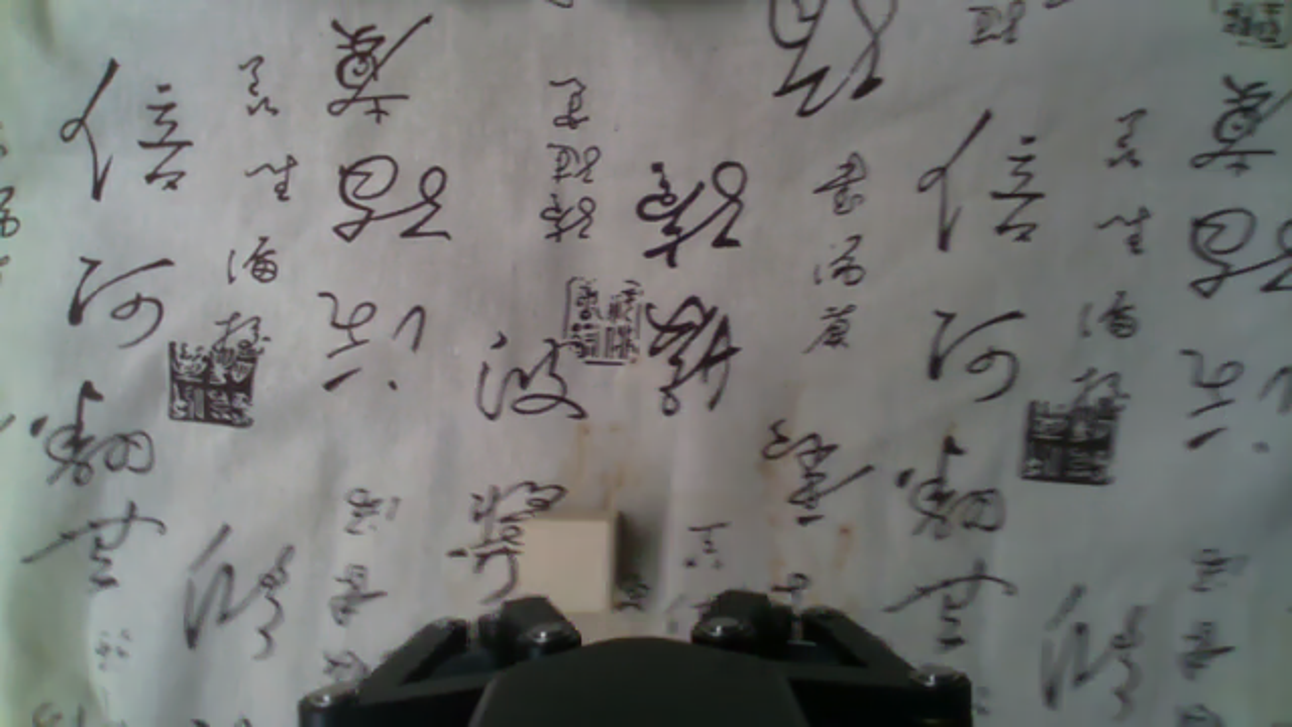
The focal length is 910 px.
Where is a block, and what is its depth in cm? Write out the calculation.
Position in the image: (568, 556)
Opposite edges: (519, 560), (612, 564)
Span in pixels = sqrt((612 - 519)^2 + (564 - 560)^2) = 93 px
Real span: about 3.3 cm
Depth = focal length * real span / span in pixels = 910 * 3.3 / 93 = 32.3 cm
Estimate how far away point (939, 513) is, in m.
0.327
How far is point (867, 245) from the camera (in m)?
0.328
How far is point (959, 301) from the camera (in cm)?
32.7
